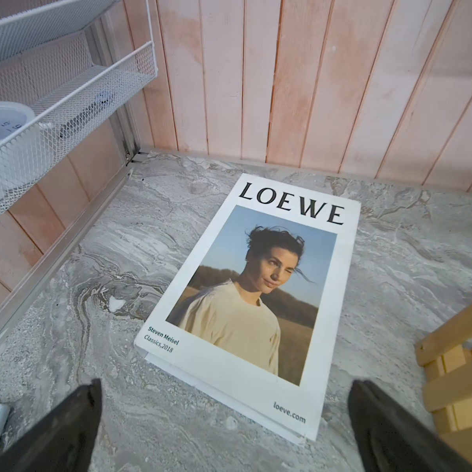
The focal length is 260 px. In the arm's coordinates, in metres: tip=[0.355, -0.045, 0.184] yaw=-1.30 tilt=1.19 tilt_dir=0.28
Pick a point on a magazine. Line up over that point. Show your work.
Magazine: at (254, 302)
Where the gripper would land: (230, 449)
Gap right in the picture: about 0.026 m
Gap up in the picture: about 0.107 m
Picture right, in the arm's axes = (cos(yaw), sin(yaw)) = (cos(-1.30), sin(-1.30)) = (0.267, -0.964)
Picture up, in the arm's axes = (-sin(yaw), cos(yaw)) = (0.964, 0.267)
Move = gap right * picture right + gap up * picture up = 0.026 * (0.267, -0.964) + 0.107 * (0.964, 0.267) = (0.110, 0.004) m
Target = tip + move = (0.355, -0.045) + (0.110, 0.004) = (0.465, -0.041) m
Length of the move = sqrt(0.110^2 + 0.004^2) = 0.110 m
Lined up before the move (within 0.02 m)? 0.110 >= 0.02, so no
